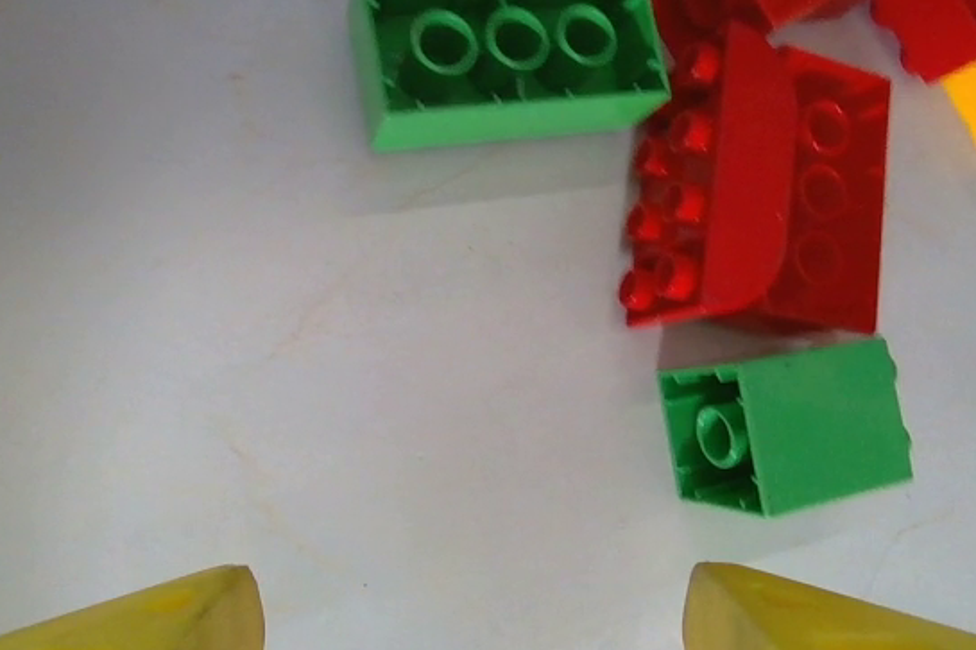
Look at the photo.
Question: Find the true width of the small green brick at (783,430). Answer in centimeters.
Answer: approximately 3.1cm

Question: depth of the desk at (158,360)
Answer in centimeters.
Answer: approximately 14.1cm

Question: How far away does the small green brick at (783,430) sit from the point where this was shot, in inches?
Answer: approximately 5.5in

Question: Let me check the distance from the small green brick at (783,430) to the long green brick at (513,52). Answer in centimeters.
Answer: approximately 9.7cm

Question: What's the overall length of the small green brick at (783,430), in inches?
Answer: approximately 1.9in

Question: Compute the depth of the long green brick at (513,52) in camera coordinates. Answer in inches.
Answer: approximately 6.0in

